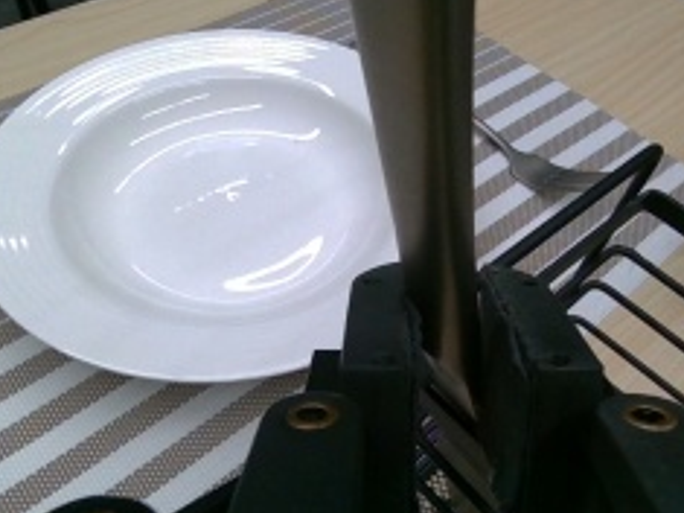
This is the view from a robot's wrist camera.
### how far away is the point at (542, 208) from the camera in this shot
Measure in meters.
0.322

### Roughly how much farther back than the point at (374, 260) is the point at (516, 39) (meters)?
0.150

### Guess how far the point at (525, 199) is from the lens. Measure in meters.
0.325

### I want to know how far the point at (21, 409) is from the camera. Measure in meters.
0.248

